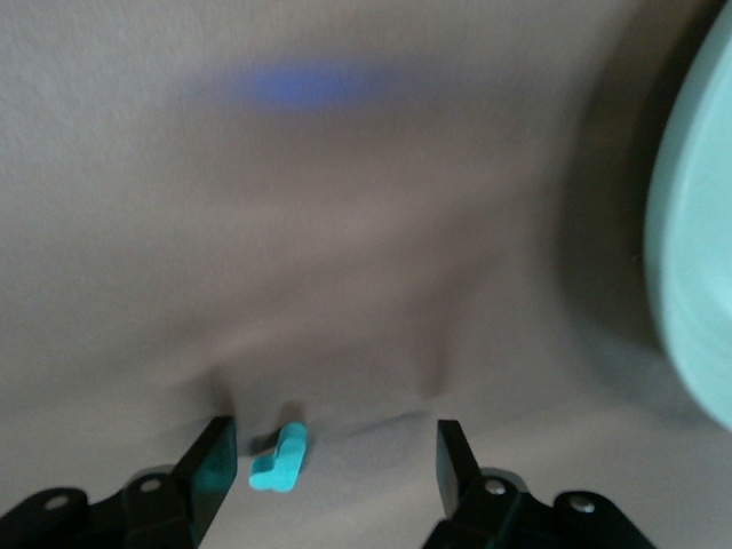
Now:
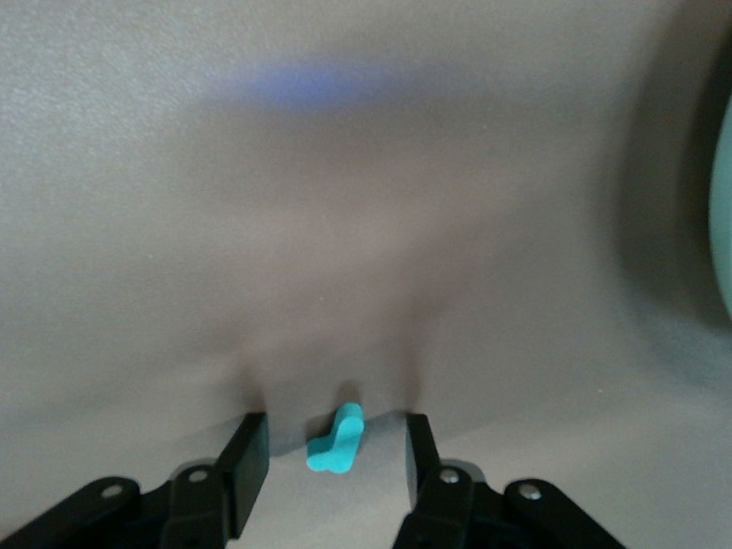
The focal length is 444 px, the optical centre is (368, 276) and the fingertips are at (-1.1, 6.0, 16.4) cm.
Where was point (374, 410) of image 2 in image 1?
[318, 429]
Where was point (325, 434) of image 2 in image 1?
[268, 453]
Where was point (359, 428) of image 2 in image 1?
[302, 448]
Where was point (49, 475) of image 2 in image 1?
out of view
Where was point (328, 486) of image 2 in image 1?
[273, 503]
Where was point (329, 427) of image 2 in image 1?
[273, 446]
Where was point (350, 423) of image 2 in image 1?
[293, 443]
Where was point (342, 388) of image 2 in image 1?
[285, 409]
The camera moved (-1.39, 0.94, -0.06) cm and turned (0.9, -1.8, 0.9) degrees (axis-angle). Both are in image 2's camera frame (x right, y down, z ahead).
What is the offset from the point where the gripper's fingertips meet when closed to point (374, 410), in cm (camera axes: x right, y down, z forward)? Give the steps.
Same point in image 1: (318, 429)
Lens distortion: small
With the camera's turn undone = (318, 429) rotated by (-0.9, 1.8, -0.9) degrees = (334, 437)
Disparity in x = 334 − 374 = -40 px
Pixels from centre = 334 − 368 = -34 px
Depth = (focal length × move right − pixels from centre × move ahead) ÷ disparity = (444 × (-1.39) − (-34) × (-0.06)) ÷ (-40) = (-617.16 − 2.04) ÷ (-40) = -619.2 ÷ (-40) = 15.5 cm
Right of the camera = (x − centre x) × depth ÷ focal length = (374 − 368) × 15.5 ÷ 444 = 0.2 cm
Down from the camera = (y − centre y) × depth ÷ focal length = (410 − 276) × 15.5 ÷ 444 = 4.7 cm
From the fingertips = (right, down, depth) − fingertips = (0.2, 4.7, 15.5) − (-1.1, 6.0, 16.4) = (1.3, -1.3, -0.9) cm
If I closed now, would that point be between the fingertips? maybe
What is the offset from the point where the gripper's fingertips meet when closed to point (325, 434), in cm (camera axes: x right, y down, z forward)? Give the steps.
Same point in image 1: (268, 453)
Lens distortion: small
With the camera's turn undone = (268, 453) rotated by (-0.9, 1.8, -0.9) degrees = (285, 461)
Disparity in x = 285 − 325 = -40 px
Pixels from centre = 285 − 368 = -83 px
Depth = (focal length × move right − pixels from centre × move ahead) ÷ disparity = (444 × (-1.39) − (-83) × (-0.06)) ÷ (-40) = (-617.16 − 4.98) ÷ (-40) = -622.14 ÷ (-40) = 15.6 cm
Right of the camera = (x − centre x) × depth ÷ focal length = (325 − 368) × 15.6 ÷ 444 = -1.5 cm
Down from the camera = (y − centre y) × depth ÷ focal length = (434 − 276) × 15.6 ÷ 444 = 5.6 cm
From the fingertips = (right, down, depth) − fingertips = (-1.5, 5.6, 15.6) − (-1.1, 6.0, 16.4) = (-0.4, -0.4, -0.8) cm
If I closed now, would that point be between the fingertips? yes
